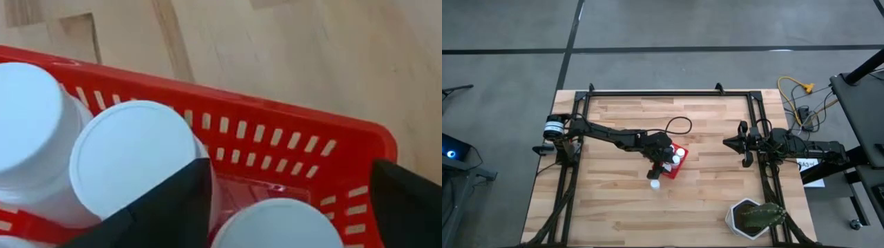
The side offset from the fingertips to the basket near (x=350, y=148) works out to 0.025 metres to the right.
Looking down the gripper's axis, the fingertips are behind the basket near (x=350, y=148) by 0.035 metres.
